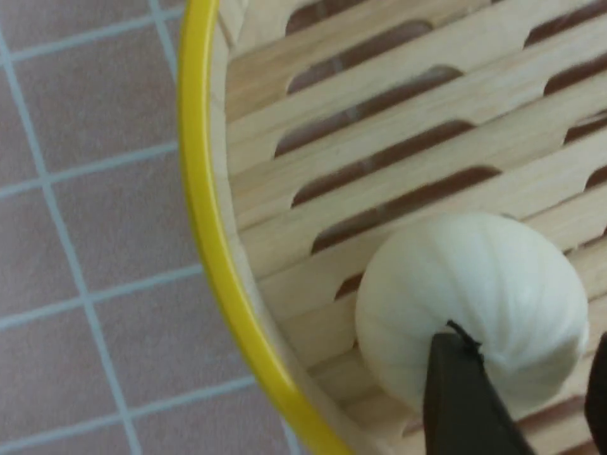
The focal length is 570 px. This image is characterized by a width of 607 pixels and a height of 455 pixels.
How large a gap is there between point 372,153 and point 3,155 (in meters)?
0.115

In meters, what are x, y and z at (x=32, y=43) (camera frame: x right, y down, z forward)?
(-0.084, -0.057, 0.179)

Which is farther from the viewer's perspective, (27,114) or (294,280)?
(27,114)

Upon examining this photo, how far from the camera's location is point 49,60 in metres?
0.179

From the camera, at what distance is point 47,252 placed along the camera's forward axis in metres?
0.181

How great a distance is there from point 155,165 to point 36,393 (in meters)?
0.082

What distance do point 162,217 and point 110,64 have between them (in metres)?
0.050

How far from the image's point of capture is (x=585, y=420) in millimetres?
112

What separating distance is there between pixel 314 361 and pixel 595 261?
82mm

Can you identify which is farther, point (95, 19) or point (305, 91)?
point (95, 19)

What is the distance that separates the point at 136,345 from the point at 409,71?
118 millimetres

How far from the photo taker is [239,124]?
0.502ft

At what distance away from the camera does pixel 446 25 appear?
15.4 centimetres

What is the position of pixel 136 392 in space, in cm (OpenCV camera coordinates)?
(-5.4, 5.3, 18.4)

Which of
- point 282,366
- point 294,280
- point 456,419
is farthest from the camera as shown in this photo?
point 294,280

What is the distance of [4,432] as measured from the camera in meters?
0.184

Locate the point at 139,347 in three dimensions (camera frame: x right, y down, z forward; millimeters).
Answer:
(-52, 39, 183)

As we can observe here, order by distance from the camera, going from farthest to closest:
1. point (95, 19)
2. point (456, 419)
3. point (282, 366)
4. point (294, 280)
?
1. point (95, 19)
2. point (294, 280)
3. point (282, 366)
4. point (456, 419)

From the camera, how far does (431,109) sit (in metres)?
0.154

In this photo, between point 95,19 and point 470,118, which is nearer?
point 470,118

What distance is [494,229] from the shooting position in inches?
4.81

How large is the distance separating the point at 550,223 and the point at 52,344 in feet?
0.505

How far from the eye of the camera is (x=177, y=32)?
0.179 m
